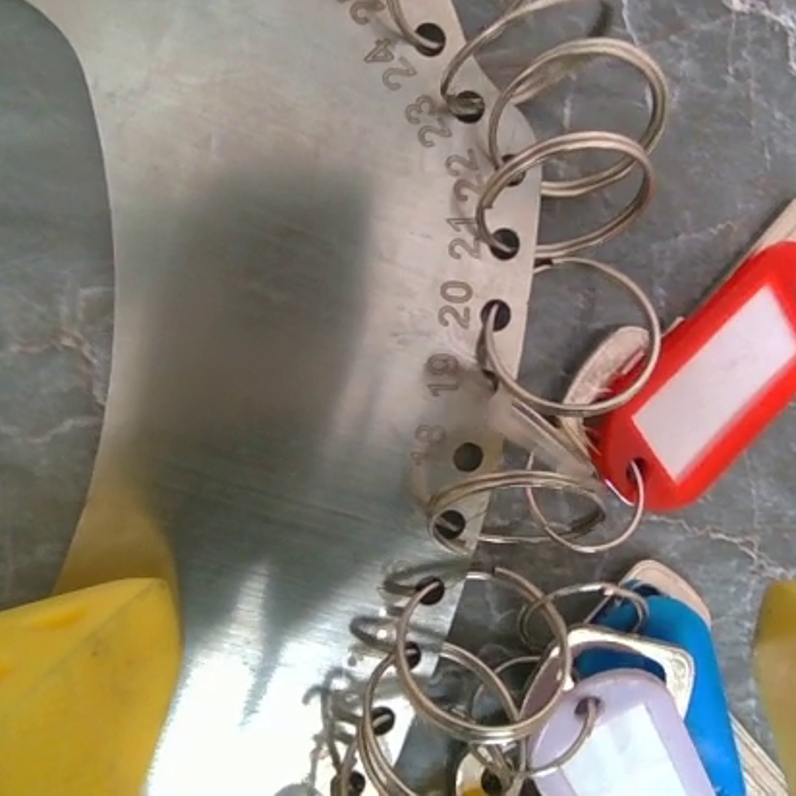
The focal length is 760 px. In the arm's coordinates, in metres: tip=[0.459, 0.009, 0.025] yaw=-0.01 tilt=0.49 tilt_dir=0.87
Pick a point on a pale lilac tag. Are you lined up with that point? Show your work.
Pale lilac tag: at (615, 750)
Going straight down, the gripper lands at: (434, 575)
Error right in the image ≈ 0.021 m
Error up in the image ≈ -0.023 m
Image right, in the arm's axes = (cos(yaw), sin(yaw)) = (cos(-0.01), sin(-0.01)) = (1.000, -0.010)
Image up, in the arm's axes = (-sin(yaw), cos(yaw)) = (0.010, 1.000)
Move = error right * image right + error up * image up = 0.021 * (1.000, -0.010) + (-0.023) * (0.010, 1.000) = (0.021, -0.023) m
New position = tip + move = (0.459, 0.009) + (0.021, -0.023) = (0.480, -0.014) m
Distance to move = sqrt(0.021^2 + (-0.023)^2) = 0.031 m
Lined up (within 0.02 m)? 0.031 >= 0.02, so no
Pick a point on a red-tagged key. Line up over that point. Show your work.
Red-tagged key: at (723, 377)
Going straight down, the gripper lands at: (434, 575)
Error right in the image ≈ 0.043 m
Error up in the image ≈ 0.025 m
Image right, in the arm's axes = (cos(yaw), sin(yaw)) = (cos(-0.01), sin(-0.01)) = (1.000, -0.010)
Image up, in the arm's axes = (-sin(yaw), cos(yaw)) = (0.010, 1.000)
Move = error right * image right + error up * image up = 0.043 * (1.000, -0.010) + 0.025 * (0.010, 1.000) = (0.043, 0.025) m
New position = tip + move = (0.459, 0.009) + (0.043, 0.025) = (0.502, 0.034) m
Distance to move = sqrt(0.043^2 + 0.025^2) = 0.050 m
Lined up to begin with (within 0.02 m)? 0.050 >= 0.02, so no
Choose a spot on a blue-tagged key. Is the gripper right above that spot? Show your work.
Blue-tagged key: at (710, 713)
Going straight down, the gripper lands at: (434, 575)
Error right in the image ≈ 0.039 m
Error up in the image ≈ -0.024 m
Image right, in the arm's axes = (cos(yaw), sin(yaw)) = (cos(-0.01), sin(-0.01)) = (1.000, -0.010)
Image up, in the arm's axes = (-sin(yaw), cos(yaw)) = (0.010, 1.000)
Move = error right * image right + error up * image up = 0.039 * (1.000, -0.010) + (-0.024) * (0.010, 1.000) = (0.039, -0.024) m
New position = tip + move = (0.459, 0.009) + (0.039, -0.024) = (0.498, -0.015) m
Distance to move = sqrt(0.039^2 + (-0.024)^2) = 0.046 m
Lined up (within 0.02 m)? 0.046 >= 0.02, so no
